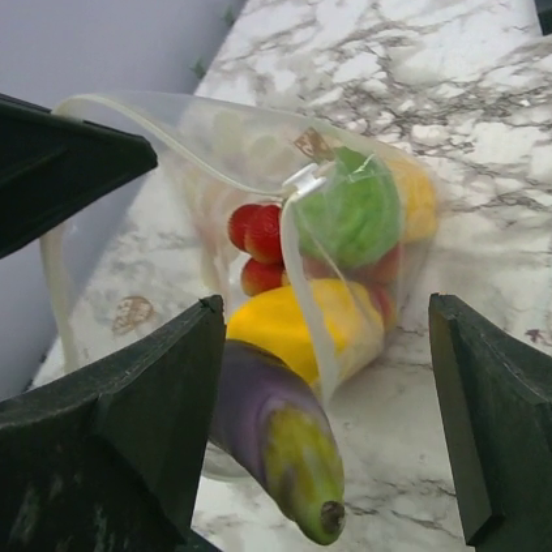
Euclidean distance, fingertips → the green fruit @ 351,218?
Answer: Approx. 12.7 cm.
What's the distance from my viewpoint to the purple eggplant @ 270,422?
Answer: Approx. 16.1 cm.
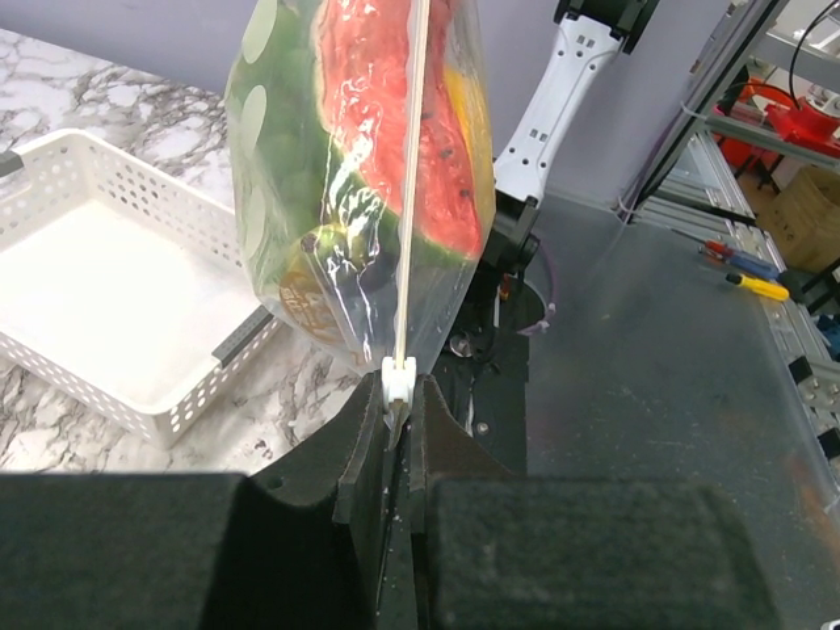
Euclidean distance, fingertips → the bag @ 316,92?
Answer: Approx. 9.5 cm.
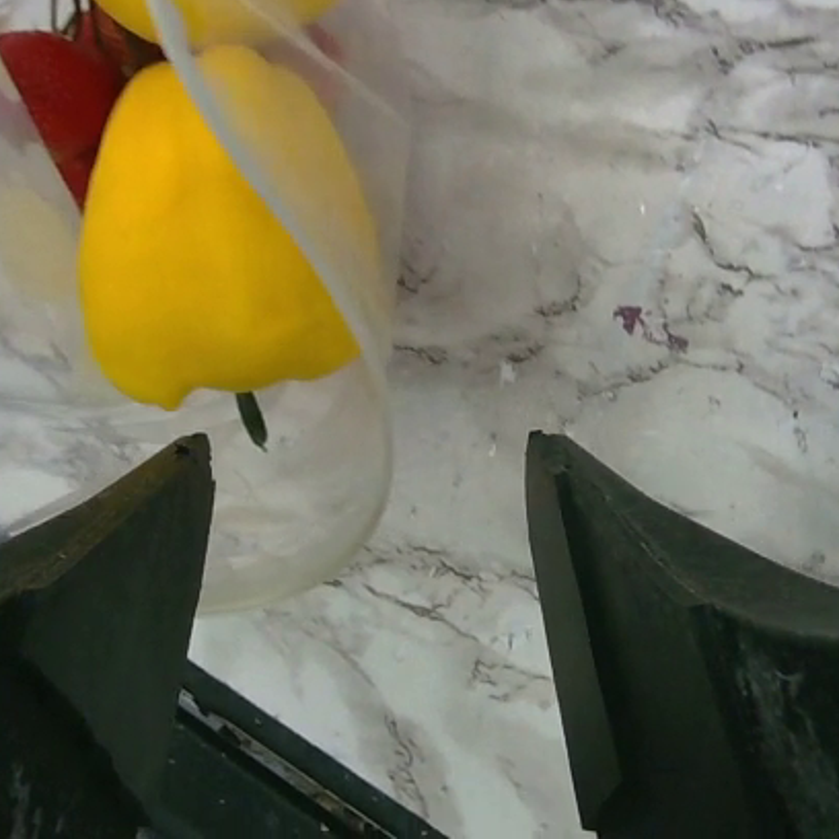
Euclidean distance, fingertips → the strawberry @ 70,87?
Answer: Approx. 17.0 cm.
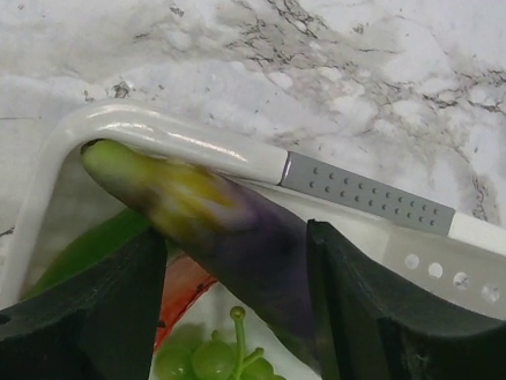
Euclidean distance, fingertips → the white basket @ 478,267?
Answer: Approx. 13.1 cm.
